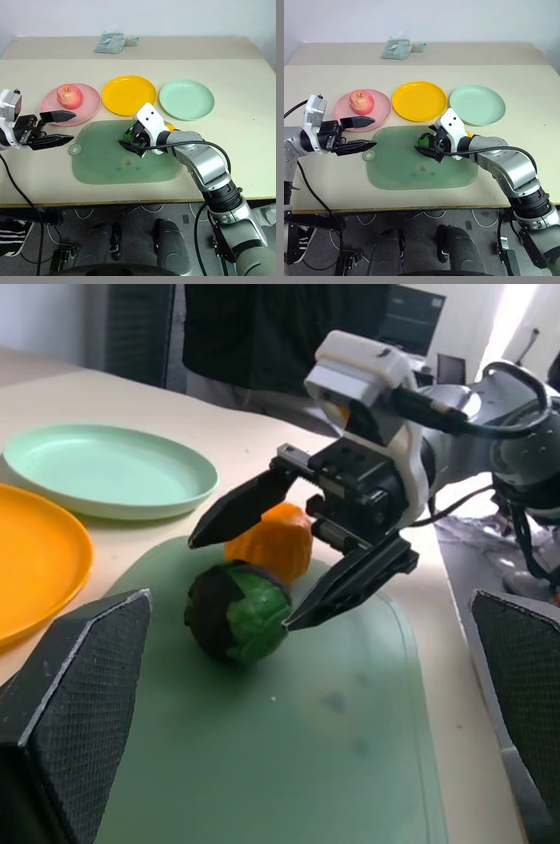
depth reading for the green-and-black ball located at 236,614:
0.23 m
depth reading for the spot at 351,457:
0.25 m
depth reading for the orange fruit located at 276,541:
0.32 m
depth reading for the spot at 128,448:
0.51 m
depth reading for the spot at 87,715:
0.07 m
depth reading for the spot at 38,541:
0.32 m
the spot at 282,730 observed depth:
0.24 m
